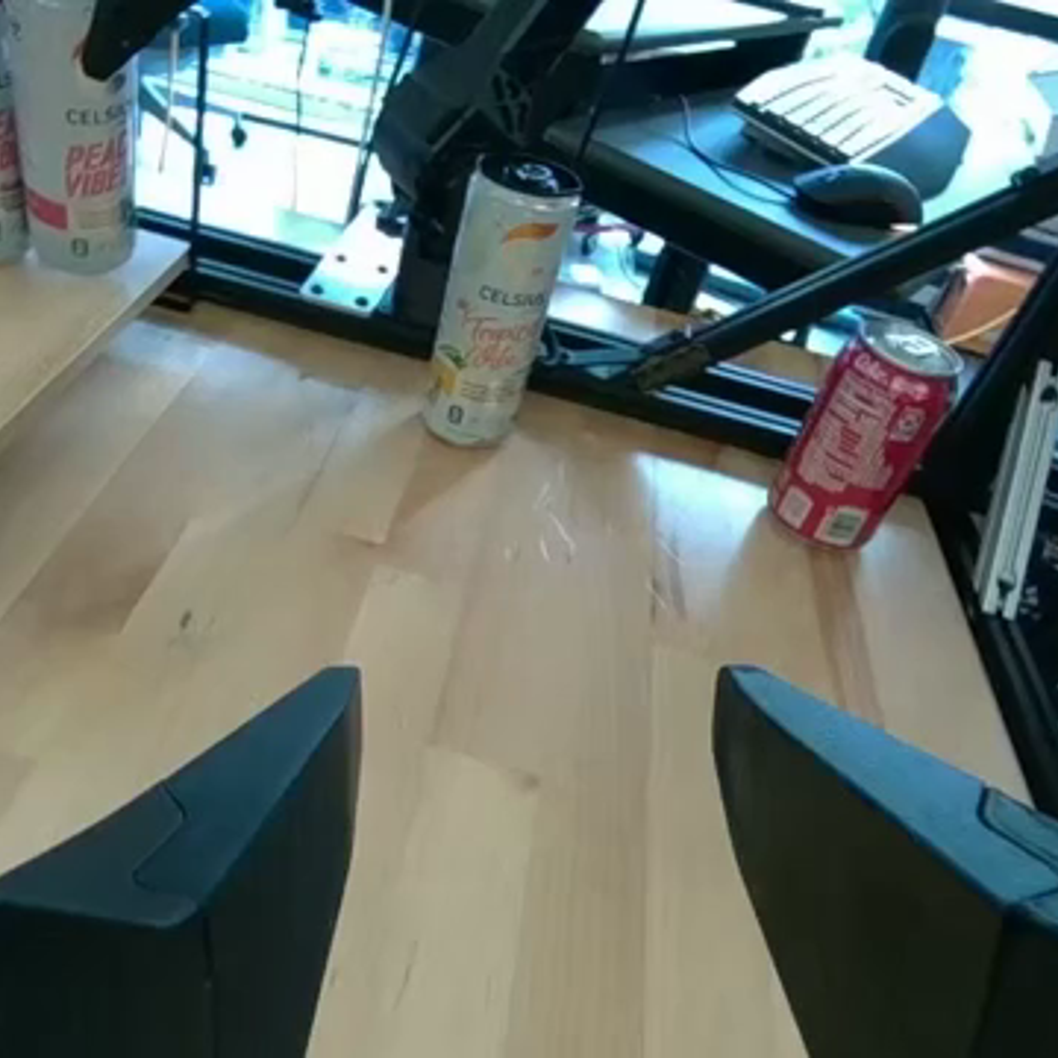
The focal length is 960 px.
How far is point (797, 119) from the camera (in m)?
0.904
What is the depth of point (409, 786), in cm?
37.5
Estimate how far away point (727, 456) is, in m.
0.612
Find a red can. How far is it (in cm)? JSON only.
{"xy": [886, 398], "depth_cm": 48.6}
